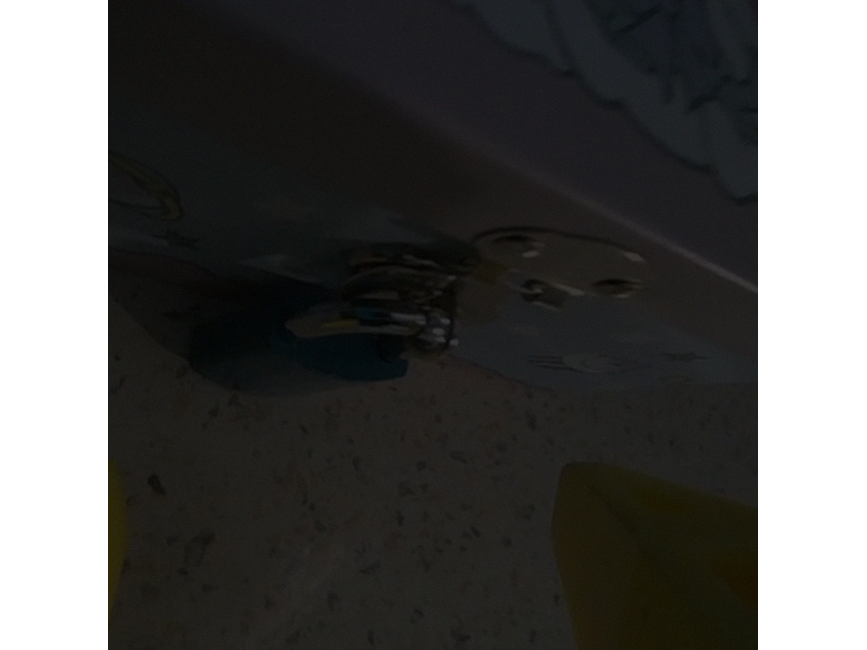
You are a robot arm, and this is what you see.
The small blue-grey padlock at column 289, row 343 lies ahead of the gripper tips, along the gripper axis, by 0.5 in.
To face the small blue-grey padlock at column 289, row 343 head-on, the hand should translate 0.3 in left and 0.6 in up.
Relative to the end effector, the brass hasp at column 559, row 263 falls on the right.
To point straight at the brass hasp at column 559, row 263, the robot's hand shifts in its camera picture up.
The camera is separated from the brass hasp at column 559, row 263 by 3.0 in.
